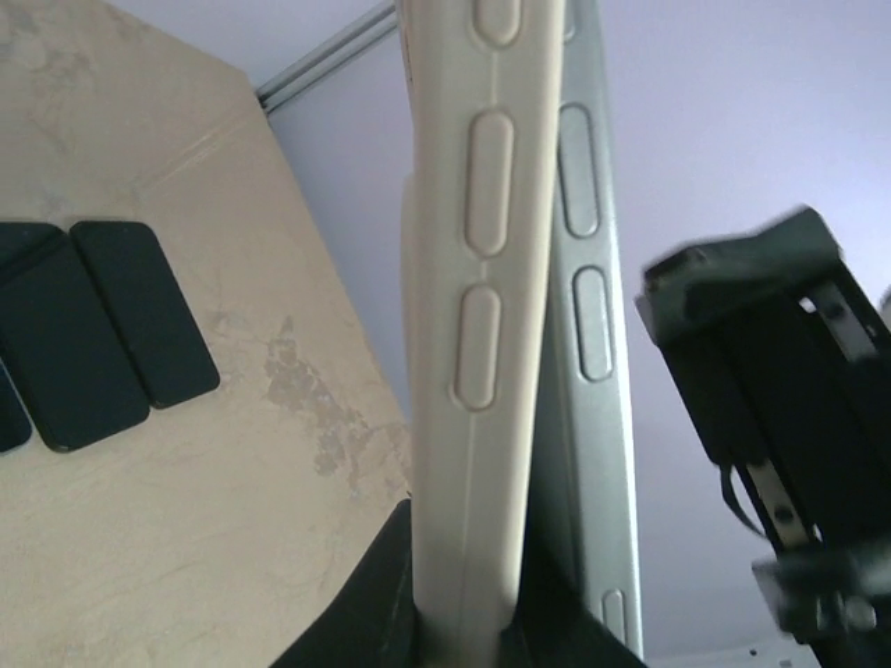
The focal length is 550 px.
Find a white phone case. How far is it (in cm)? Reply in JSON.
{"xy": [483, 59], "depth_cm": 4.1}
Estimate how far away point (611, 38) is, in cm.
67.1
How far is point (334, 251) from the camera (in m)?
0.801
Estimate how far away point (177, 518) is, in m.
0.366
